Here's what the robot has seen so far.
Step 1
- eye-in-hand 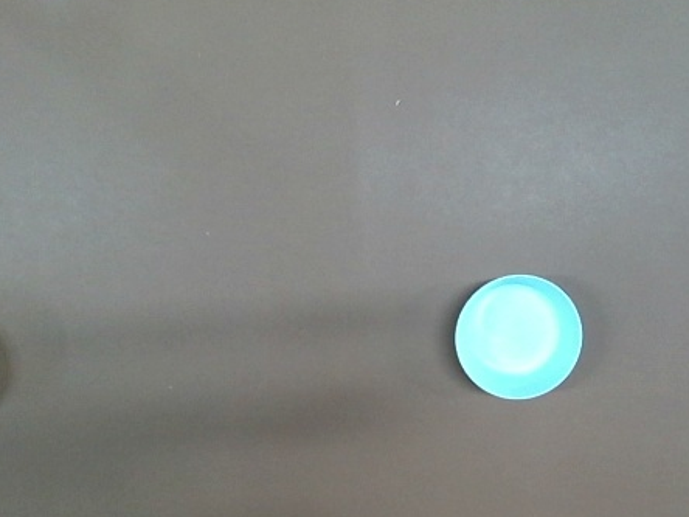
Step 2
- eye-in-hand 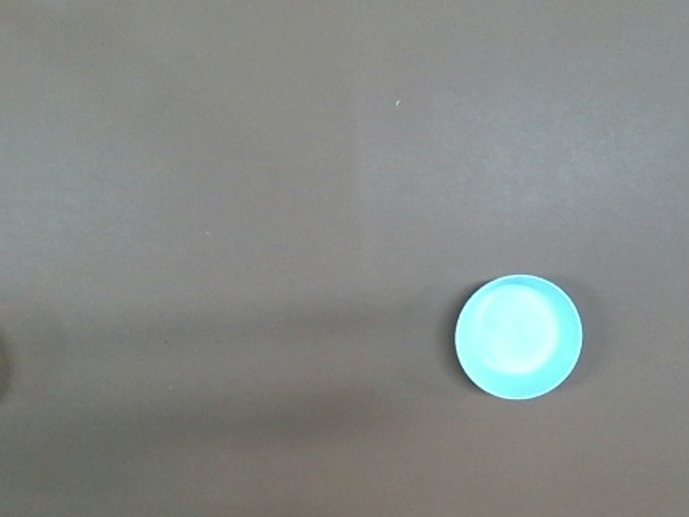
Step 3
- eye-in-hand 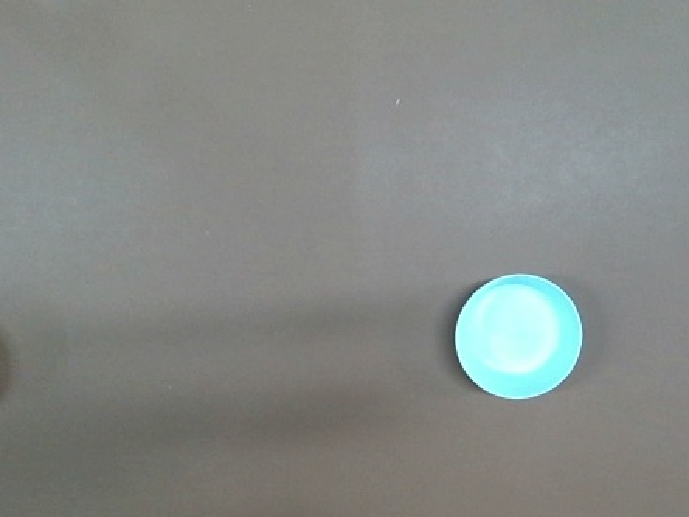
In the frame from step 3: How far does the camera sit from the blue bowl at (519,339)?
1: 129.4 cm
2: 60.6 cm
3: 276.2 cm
2: 60.6 cm
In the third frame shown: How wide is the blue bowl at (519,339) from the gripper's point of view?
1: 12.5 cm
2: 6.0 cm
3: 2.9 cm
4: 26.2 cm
1: 12.5 cm
